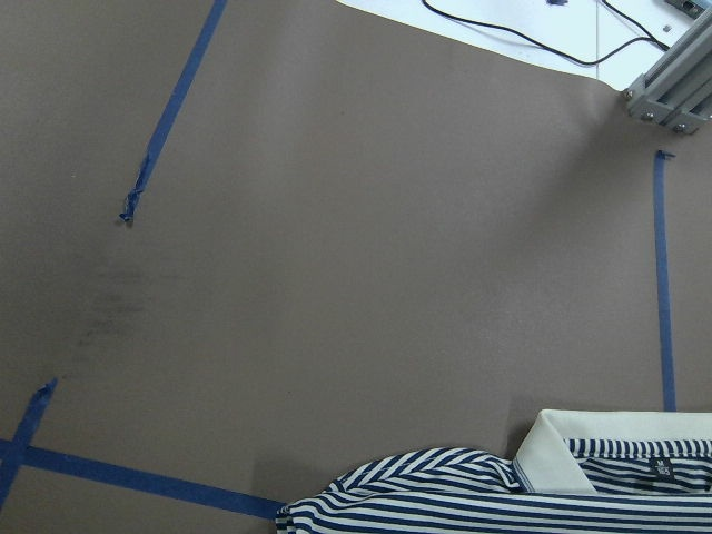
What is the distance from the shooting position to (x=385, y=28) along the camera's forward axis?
453 millimetres

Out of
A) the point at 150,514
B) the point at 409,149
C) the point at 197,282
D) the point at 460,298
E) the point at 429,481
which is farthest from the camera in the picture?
the point at 409,149

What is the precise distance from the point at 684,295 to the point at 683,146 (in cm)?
15.1

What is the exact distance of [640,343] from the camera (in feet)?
1.244

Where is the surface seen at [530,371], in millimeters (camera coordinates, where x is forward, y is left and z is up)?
(355, -119, -69)

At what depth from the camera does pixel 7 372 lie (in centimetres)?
29.4

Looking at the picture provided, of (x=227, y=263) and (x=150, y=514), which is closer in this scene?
(x=150, y=514)

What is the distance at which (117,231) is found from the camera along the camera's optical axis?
0.337 m

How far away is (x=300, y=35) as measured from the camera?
0.432 metres

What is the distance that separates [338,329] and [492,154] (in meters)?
0.198

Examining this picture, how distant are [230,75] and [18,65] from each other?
0.150 meters

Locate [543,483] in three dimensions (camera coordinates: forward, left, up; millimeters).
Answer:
(319, -115, -132)

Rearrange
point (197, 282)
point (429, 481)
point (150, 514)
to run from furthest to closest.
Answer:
point (197, 282) > point (429, 481) > point (150, 514)

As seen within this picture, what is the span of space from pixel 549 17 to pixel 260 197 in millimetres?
514

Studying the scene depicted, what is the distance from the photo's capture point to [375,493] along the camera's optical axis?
0.993 feet

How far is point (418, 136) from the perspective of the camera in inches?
16.29

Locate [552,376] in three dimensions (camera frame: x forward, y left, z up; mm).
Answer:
(357, -135, -73)

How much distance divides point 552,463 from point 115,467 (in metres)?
0.259

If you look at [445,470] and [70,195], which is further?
[70,195]

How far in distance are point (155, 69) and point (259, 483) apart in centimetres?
30.6

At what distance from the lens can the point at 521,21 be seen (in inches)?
25.68

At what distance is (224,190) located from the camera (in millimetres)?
363

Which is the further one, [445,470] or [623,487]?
[623,487]
